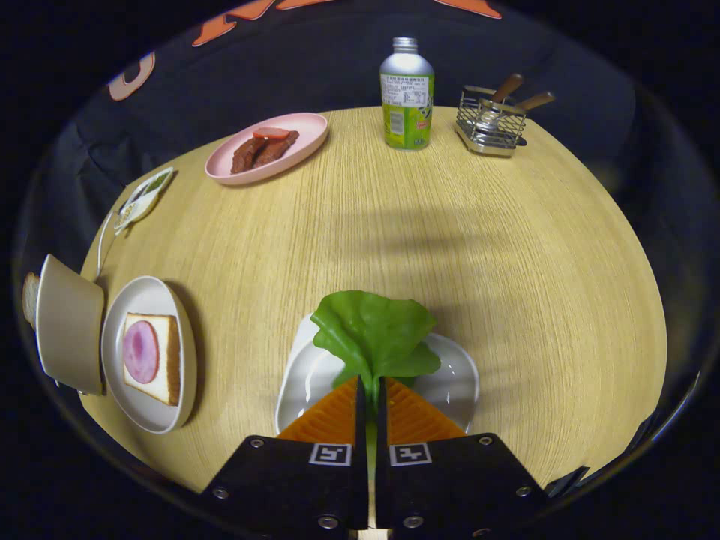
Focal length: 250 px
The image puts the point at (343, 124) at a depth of 355 mm.
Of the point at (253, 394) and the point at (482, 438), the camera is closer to the point at (482, 438).
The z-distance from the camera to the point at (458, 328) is 177 mm.
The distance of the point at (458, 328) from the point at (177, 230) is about 391 mm.
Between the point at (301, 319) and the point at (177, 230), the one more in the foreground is the point at (301, 319).
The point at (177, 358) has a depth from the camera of 178 mm.
